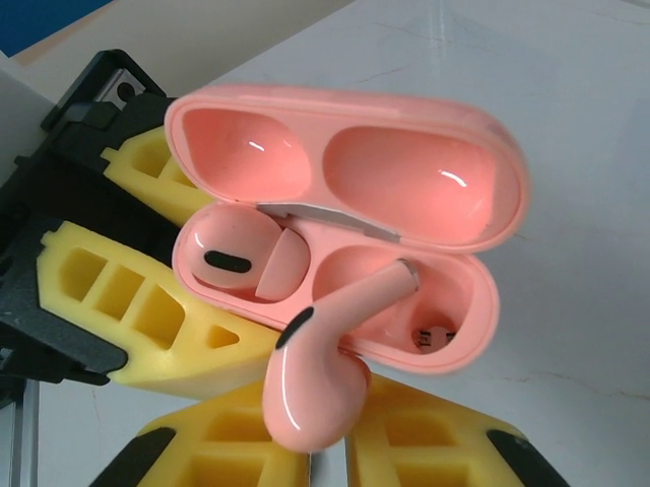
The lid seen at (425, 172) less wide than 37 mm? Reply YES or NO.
YES
